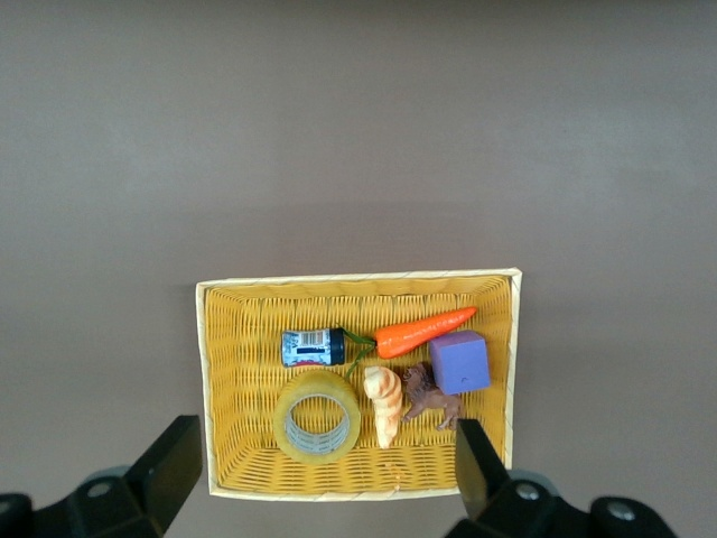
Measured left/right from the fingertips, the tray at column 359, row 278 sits 12 millimetres to the right.
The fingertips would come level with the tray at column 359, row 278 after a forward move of 353 millimetres.
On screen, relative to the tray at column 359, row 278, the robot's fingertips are lower.
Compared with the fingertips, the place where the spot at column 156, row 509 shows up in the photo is lower.
